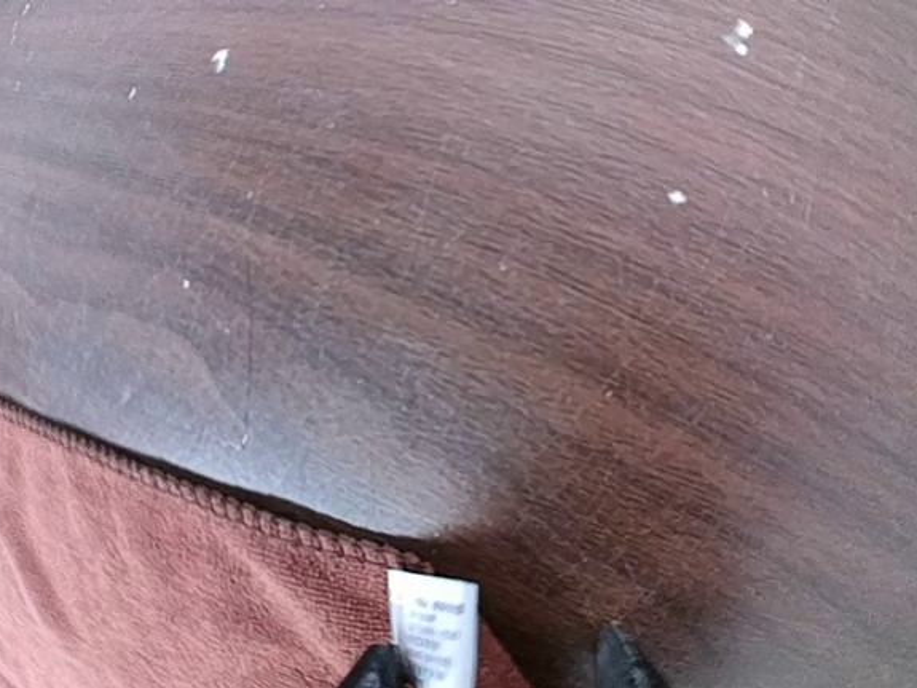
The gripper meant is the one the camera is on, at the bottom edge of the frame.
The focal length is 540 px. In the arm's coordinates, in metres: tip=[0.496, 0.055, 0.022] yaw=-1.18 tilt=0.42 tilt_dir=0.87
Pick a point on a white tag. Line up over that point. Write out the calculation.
White tag: at (432, 610)
Spot straight below the gripper: (503, 665)
Gap right in the picture ≈ -0.012 m
Gap up in the picture ≈ 0.013 m
Picture right, in the arm's axes = (cos(yaw), sin(yaw)) = (cos(-1.18), sin(-1.18)) = (0.381, -0.925)
Picture up, in the arm's axes = (-sin(yaw), cos(yaw)) = (0.925, 0.381)
Move = gap right · picture right + gap up · picture up = -0.012 · (0.381, -0.925) + 0.013 · (0.925, 0.381) = (0.007, 0.016) m
Goal = tip + move = (0.496, 0.055) + (0.007, 0.016) = (0.503, 0.071) m
Distance to move = √(0.007² + 0.016²) = 0.017 m
Already lined up (within 0.02 m)? 0.017 < 0.02, so yes
